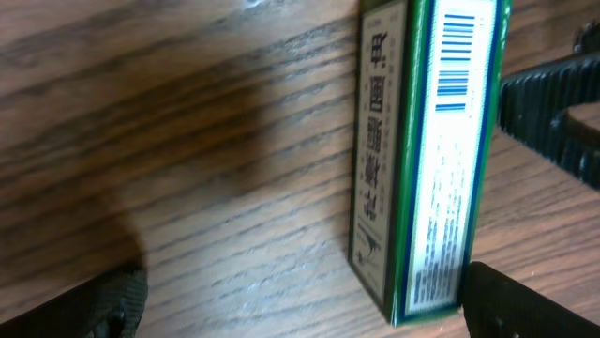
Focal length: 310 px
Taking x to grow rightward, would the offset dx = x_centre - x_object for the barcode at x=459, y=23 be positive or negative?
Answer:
negative
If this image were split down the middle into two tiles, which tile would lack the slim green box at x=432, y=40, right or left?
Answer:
left
